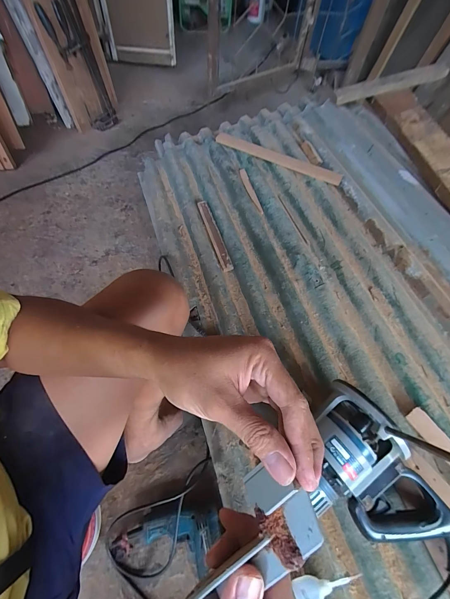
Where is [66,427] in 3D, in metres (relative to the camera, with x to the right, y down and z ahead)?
(-0.212, 0.171, 0.356)

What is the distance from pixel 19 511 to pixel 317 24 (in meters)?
2.450

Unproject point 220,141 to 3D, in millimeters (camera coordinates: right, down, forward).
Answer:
(-17, -580, 974)

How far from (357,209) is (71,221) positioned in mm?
1077

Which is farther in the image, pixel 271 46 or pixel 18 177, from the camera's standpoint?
pixel 271 46

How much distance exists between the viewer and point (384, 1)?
1508 mm

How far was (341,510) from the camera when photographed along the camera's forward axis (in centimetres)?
48.4

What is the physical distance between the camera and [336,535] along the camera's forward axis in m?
0.479

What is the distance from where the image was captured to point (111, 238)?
1.064m

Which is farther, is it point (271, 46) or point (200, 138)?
point (271, 46)

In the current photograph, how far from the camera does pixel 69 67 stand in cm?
138.0

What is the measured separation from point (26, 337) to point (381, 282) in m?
0.754

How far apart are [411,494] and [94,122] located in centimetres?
198.4

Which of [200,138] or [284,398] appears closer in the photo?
[284,398]

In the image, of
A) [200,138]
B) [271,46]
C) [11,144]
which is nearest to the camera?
[200,138]

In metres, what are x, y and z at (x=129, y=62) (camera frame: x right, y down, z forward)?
(-0.647, -1.612, 1.807)

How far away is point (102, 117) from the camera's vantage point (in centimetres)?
157.9

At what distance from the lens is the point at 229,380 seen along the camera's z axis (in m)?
0.196

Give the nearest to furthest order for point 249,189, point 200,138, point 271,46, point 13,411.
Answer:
point 13,411, point 249,189, point 200,138, point 271,46

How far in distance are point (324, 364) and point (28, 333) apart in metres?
0.550

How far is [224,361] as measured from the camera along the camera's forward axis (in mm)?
200

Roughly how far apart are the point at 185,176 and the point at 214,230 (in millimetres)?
283

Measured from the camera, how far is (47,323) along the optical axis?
0.300m
